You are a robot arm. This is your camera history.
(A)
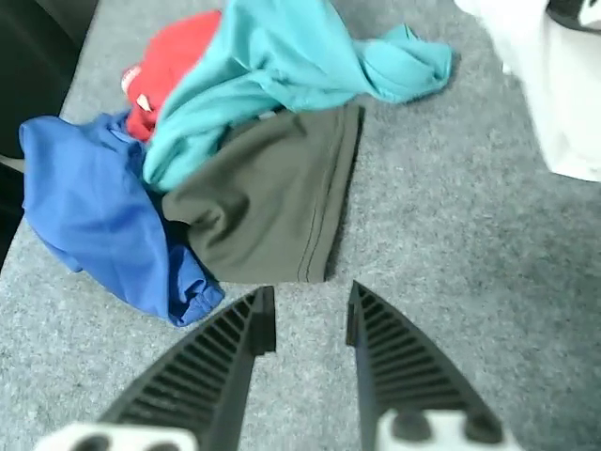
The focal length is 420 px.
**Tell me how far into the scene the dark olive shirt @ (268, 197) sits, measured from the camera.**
33.4 centimeters

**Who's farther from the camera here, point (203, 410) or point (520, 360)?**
point (520, 360)

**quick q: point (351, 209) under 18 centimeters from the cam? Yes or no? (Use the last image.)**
no

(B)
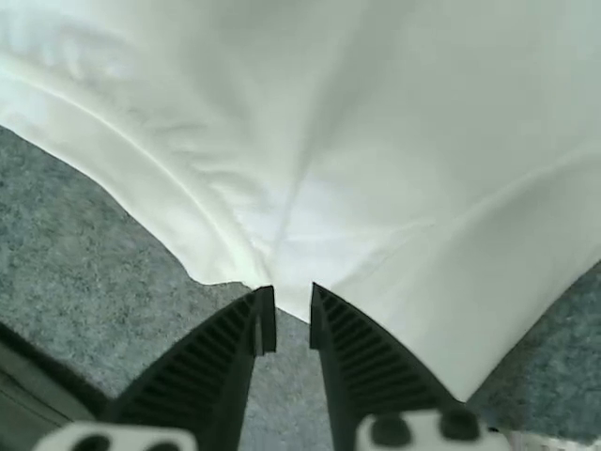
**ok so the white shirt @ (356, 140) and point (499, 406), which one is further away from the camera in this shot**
point (499, 406)

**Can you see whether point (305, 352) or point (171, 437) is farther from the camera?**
point (305, 352)

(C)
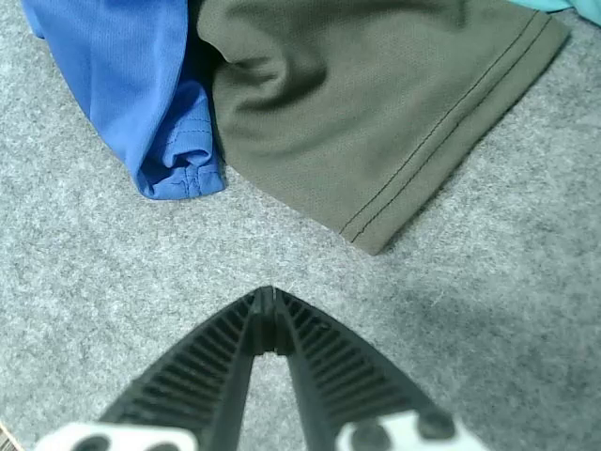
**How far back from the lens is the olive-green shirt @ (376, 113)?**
20.2 centimeters

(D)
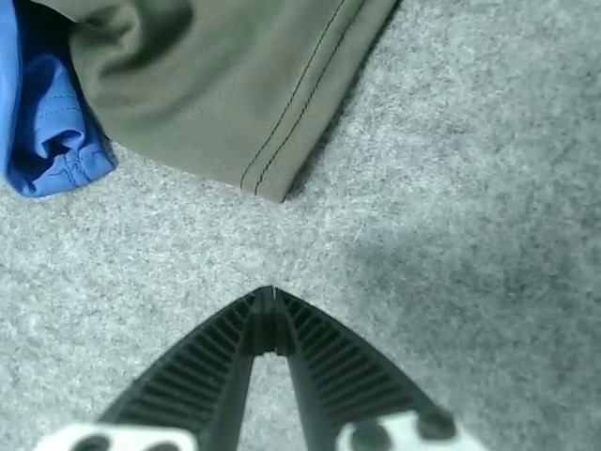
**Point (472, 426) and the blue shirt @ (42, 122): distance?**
21.6 centimeters

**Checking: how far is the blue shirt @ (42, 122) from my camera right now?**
18.6 centimeters

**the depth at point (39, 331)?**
20.2 centimeters

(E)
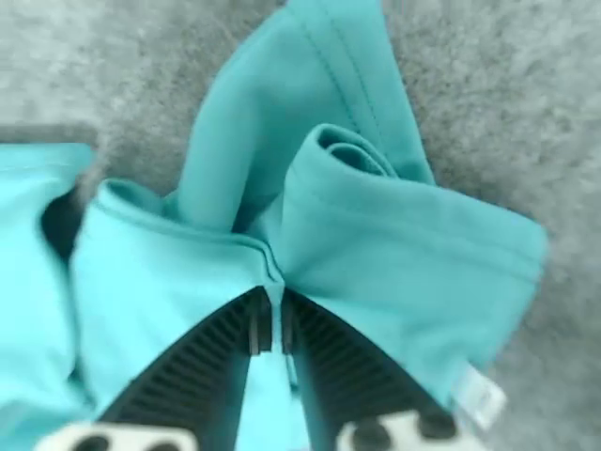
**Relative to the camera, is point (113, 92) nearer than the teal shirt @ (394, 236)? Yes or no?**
no

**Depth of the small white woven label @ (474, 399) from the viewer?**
13.8 centimeters

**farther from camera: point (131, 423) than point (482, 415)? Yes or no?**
no

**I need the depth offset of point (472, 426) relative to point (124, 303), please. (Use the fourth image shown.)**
-3.5 centimeters

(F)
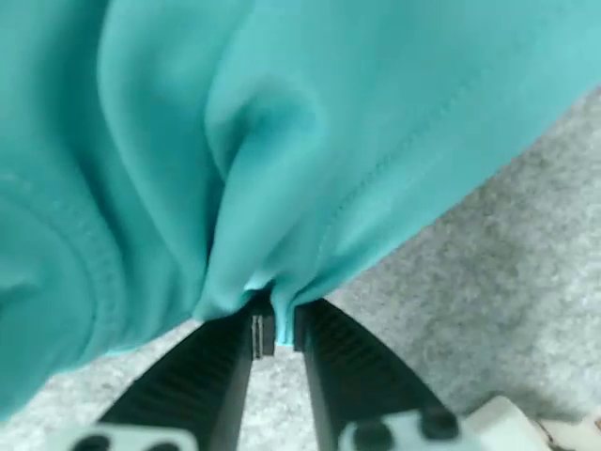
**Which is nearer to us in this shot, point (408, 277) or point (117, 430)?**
point (117, 430)

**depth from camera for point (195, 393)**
8.8 centimeters

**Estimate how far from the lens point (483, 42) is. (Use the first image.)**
31.1 centimeters

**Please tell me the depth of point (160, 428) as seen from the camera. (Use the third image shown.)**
7.3 centimeters

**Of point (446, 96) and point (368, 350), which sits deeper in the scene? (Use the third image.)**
point (446, 96)

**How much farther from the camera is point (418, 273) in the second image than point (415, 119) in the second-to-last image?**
6.0 centimeters

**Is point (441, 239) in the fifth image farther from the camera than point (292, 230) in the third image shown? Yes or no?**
no

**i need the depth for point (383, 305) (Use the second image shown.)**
19.9 centimeters

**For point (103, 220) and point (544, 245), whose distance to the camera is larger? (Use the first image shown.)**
point (103, 220)

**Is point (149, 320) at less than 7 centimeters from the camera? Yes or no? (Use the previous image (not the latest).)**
no

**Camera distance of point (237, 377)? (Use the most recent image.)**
9.7 centimeters

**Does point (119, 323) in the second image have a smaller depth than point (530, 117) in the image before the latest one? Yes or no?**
no

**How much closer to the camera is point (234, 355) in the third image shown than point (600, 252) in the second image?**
9.2 centimeters

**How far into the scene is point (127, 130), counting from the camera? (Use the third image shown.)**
21.7 centimeters

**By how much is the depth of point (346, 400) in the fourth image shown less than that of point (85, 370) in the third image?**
13.5 centimeters

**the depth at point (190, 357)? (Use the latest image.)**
9.8 centimeters

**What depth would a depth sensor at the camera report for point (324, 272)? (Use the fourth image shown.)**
17.7 centimeters

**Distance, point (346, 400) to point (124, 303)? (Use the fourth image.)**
14.5 centimeters

